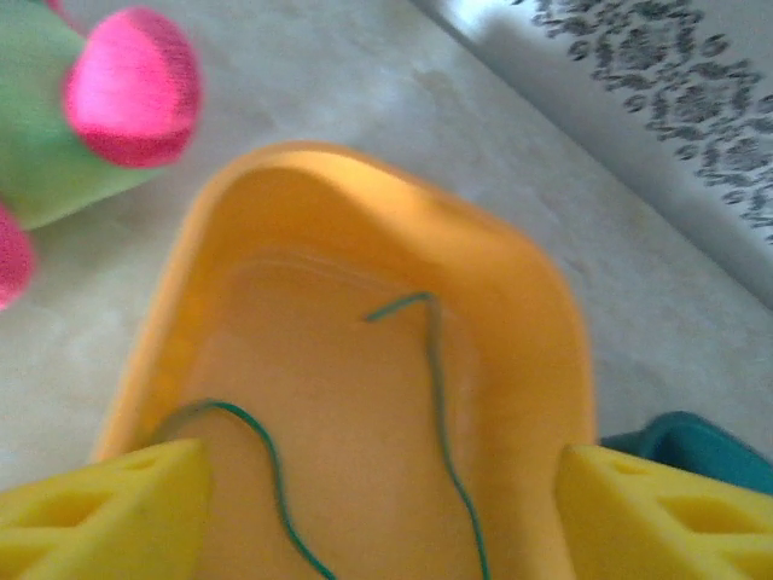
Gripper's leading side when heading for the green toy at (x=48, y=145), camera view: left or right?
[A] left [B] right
A
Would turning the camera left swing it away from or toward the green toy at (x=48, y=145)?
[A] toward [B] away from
A
